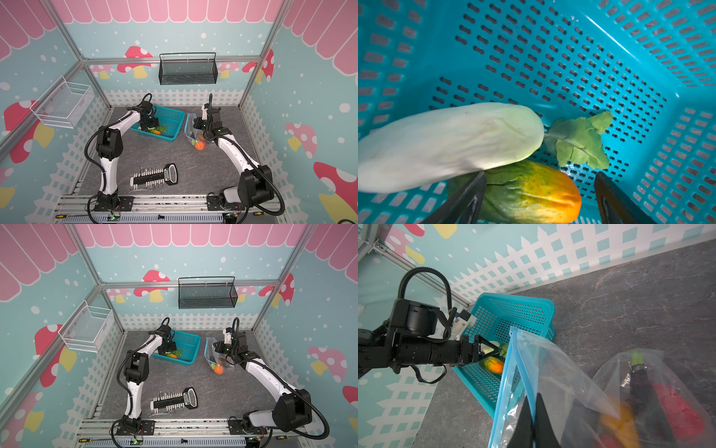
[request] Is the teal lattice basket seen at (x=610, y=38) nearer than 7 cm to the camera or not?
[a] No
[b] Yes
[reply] [a] No
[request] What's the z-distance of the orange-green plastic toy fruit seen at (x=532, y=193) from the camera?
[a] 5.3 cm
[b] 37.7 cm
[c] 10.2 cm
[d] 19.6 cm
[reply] [c] 10.2 cm
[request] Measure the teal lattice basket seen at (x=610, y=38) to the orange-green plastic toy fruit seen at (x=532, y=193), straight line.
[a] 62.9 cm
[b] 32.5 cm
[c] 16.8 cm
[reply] [c] 16.8 cm
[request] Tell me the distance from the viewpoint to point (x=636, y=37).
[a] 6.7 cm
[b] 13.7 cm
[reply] [b] 13.7 cm
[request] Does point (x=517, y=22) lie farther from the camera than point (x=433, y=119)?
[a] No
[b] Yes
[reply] [b] Yes
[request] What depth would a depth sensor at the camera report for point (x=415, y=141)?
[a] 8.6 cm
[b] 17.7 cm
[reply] [a] 8.6 cm
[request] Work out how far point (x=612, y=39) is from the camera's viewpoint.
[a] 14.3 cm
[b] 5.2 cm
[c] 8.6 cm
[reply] [a] 14.3 cm
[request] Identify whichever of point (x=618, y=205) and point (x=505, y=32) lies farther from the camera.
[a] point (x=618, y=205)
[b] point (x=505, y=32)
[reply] [b] point (x=505, y=32)
